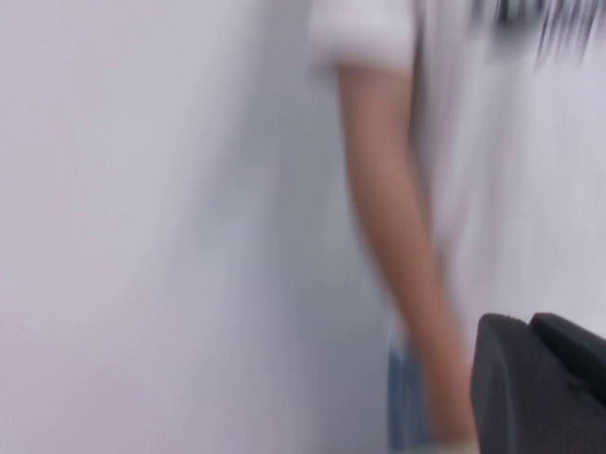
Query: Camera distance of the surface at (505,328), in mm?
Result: 103
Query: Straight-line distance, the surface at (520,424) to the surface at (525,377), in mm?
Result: 15
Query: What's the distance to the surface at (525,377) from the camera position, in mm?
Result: 84
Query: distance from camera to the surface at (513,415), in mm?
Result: 73
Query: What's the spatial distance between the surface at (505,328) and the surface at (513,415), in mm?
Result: 32
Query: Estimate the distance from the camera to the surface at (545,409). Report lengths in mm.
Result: 75
